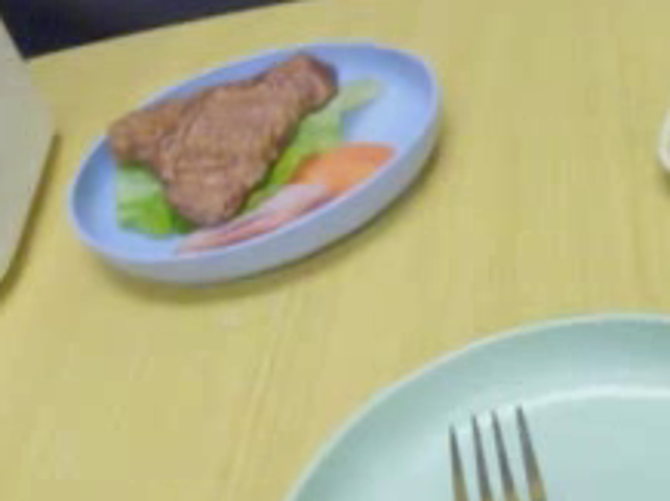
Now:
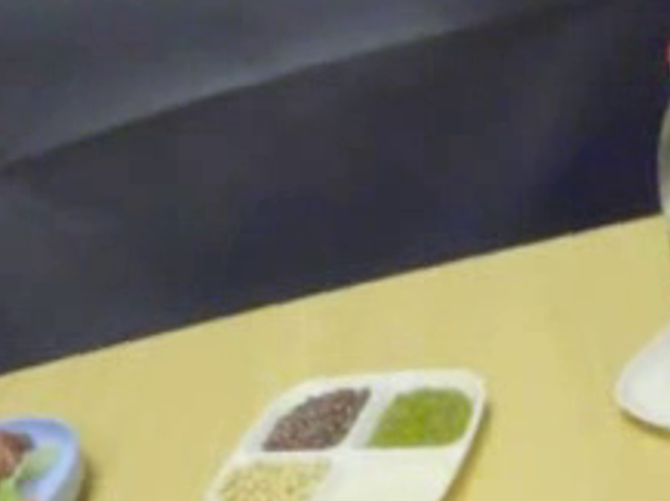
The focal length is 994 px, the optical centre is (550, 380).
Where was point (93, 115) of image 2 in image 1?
out of view
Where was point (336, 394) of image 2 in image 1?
out of view
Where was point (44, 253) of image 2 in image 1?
out of view
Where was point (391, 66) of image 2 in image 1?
out of view
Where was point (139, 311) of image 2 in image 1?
out of view
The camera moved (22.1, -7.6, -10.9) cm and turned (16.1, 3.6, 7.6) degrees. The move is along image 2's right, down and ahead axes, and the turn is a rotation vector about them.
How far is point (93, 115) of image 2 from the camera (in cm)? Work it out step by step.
Match in image 1: out of view, so can't triangulate
Estimated depth ≈ 86.4 cm
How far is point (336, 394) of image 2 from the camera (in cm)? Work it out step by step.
Match in image 1: out of view, so can't triangulate
Estimated depth ≈ 65.8 cm
